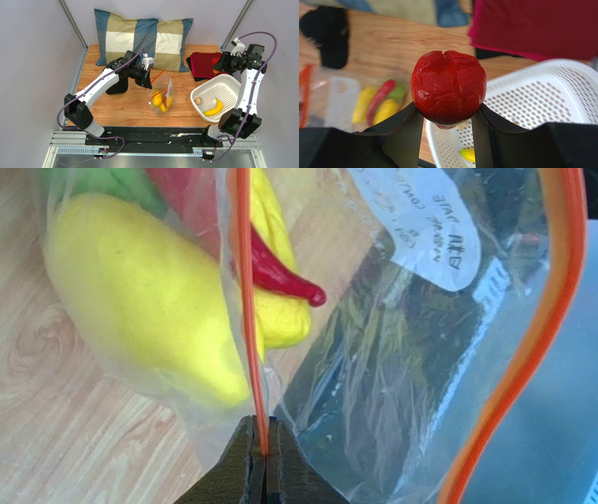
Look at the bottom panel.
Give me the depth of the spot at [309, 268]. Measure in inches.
approx. 16.3 in
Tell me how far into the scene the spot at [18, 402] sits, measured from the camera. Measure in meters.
approx. 0.300 m
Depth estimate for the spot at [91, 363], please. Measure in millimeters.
approx. 323 mm
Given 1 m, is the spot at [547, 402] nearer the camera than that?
yep
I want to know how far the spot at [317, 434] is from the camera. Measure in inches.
approx. 17.2 in
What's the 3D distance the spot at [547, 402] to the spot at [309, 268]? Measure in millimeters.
approx. 377 mm
